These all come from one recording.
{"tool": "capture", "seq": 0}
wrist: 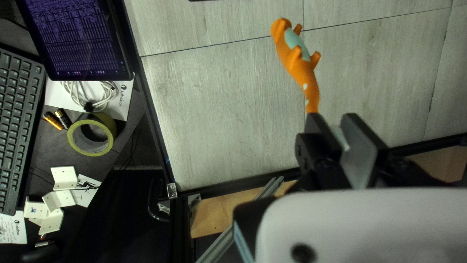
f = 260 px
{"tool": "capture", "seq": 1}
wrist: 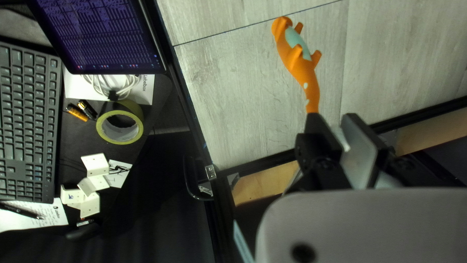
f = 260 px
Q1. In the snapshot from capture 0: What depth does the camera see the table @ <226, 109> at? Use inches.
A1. 21 inches

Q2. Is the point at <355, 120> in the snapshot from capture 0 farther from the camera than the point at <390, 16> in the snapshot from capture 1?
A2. No

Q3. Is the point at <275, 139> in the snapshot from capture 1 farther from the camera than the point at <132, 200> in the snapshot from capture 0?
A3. No

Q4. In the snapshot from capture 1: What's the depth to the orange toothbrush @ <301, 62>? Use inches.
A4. 7 inches

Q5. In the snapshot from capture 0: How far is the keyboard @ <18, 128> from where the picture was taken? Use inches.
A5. 24 inches

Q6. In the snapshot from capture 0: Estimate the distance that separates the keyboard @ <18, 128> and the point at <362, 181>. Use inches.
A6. 29 inches

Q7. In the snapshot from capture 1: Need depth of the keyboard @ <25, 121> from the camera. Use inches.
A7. 22 inches

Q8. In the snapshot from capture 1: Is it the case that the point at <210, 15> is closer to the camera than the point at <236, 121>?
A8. Yes

